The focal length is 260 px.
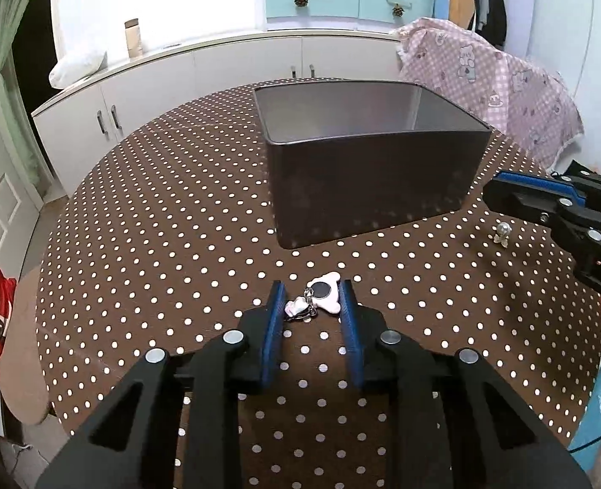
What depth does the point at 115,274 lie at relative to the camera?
137 mm

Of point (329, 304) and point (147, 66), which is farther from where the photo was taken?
point (147, 66)

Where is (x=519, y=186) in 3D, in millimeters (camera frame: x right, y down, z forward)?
(105, -26, 90)

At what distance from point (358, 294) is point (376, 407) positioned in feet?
0.191

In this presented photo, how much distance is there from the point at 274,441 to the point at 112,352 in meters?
0.094

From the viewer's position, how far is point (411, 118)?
19.7cm

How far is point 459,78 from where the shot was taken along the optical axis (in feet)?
2.024

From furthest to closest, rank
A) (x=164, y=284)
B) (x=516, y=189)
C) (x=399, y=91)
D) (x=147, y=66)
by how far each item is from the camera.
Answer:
(x=147, y=66)
(x=399, y=91)
(x=164, y=284)
(x=516, y=189)

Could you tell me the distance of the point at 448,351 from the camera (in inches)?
4.15

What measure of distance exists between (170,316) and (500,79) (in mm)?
876

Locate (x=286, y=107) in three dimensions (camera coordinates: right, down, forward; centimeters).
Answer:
(-1.1, -9.8, 17.1)

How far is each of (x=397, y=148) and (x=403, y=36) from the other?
3.333 ft

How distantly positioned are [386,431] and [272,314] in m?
0.071

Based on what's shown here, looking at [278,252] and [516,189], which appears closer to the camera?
[516,189]

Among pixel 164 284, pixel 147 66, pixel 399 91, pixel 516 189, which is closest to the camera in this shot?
pixel 516 189

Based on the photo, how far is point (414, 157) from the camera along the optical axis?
120 millimetres

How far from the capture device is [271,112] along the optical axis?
0.560 ft

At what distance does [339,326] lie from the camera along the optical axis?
119mm

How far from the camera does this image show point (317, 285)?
12.8 centimetres

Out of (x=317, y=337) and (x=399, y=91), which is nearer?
(x=317, y=337)

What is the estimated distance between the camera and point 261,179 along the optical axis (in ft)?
0.638

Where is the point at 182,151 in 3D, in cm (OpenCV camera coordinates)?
(-11.9, -9.0, 22.9)

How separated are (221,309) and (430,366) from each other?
0.325 feet
